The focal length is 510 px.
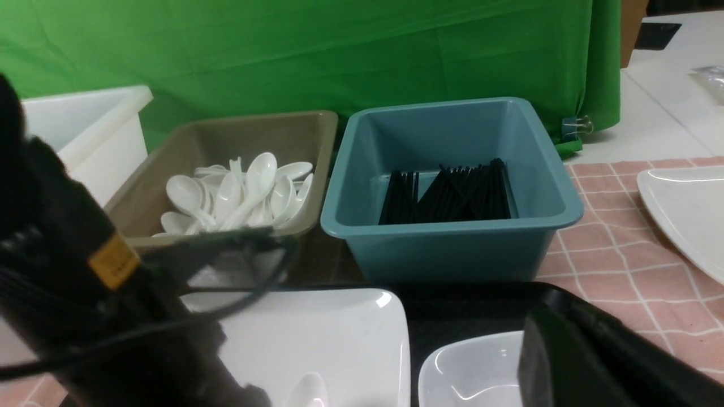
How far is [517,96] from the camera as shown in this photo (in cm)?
68.9

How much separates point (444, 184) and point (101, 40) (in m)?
0.493

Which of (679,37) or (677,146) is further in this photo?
(679,37)

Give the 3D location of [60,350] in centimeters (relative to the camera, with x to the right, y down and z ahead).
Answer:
(-12.7, 5.6, 21.0)

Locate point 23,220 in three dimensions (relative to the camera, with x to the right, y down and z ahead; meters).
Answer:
(-0.132, 0.003, 0.195)

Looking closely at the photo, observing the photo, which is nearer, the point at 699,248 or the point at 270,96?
the point at 699,248

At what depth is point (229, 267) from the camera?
315mm

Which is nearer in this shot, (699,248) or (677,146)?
(699,248)

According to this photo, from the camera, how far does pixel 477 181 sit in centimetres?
65.6

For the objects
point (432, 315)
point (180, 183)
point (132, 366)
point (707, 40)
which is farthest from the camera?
point (707, 40)

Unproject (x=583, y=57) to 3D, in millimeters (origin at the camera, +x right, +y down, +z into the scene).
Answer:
(271, -199, 661)

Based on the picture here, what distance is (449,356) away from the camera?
39.5cm

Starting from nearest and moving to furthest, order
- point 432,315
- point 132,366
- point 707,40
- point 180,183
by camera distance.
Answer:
point 132,366 < point 432,315 < point 180,183 < point 707,40

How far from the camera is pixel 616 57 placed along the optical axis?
679 millimetres

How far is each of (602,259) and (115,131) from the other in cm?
56.3

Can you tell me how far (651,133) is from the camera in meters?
0.751

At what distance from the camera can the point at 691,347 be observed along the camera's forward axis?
415mm

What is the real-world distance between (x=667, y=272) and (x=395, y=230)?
264mm

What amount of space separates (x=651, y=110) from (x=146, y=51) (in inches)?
29.71

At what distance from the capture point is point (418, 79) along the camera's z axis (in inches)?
26.95

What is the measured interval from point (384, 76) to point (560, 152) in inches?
10.36

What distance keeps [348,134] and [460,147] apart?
0.166 metres

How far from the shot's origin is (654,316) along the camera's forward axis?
17.62 inches
